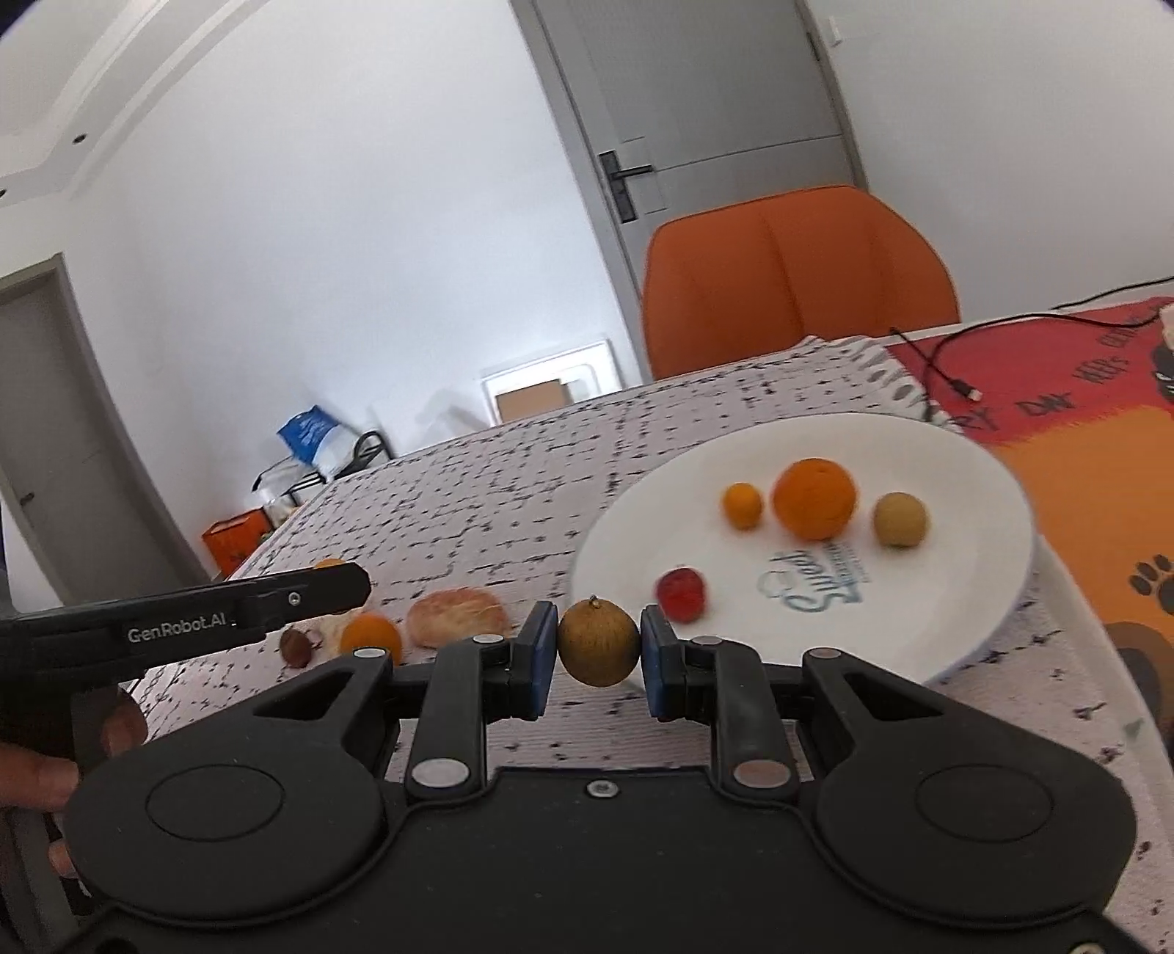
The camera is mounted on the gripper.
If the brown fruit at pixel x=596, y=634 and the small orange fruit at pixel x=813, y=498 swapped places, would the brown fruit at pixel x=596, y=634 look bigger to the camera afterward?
no
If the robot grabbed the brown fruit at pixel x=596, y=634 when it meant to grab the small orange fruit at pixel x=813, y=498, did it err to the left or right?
left
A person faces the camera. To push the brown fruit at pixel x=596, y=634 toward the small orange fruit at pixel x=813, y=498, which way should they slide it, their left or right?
left
